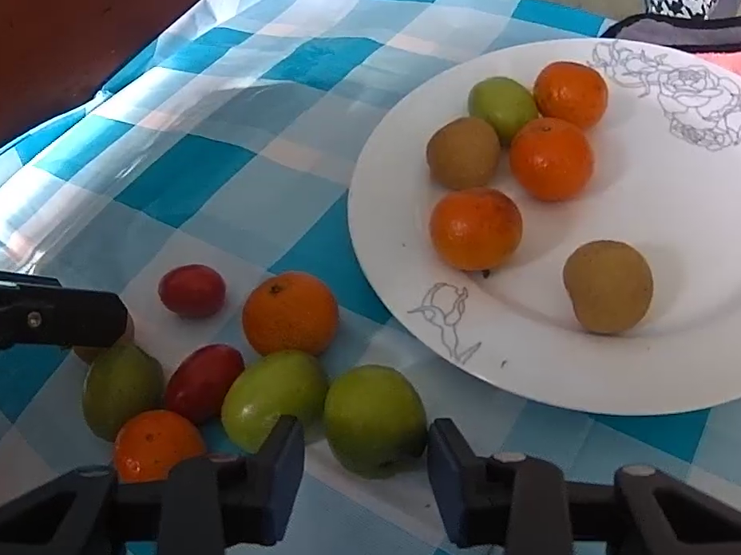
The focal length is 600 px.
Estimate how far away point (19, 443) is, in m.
0.21
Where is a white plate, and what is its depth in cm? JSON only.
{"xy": [736, 206], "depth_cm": 19.8}
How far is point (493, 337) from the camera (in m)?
0.18
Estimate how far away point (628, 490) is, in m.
0.08
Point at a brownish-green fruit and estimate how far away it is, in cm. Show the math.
Pixel: (465, 145)
Edges: (427, 160), (499, 146)
Span in the image = sqrt((499 - 427)^2 + (160 - 146)^2) = 73 px
Real span: about 2.9 cm
Depth = focal length * real span / span in the image = 600 * 2.9 / 73 = 23.8 cm
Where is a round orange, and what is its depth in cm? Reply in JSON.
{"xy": [572, 92], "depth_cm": 22.4}
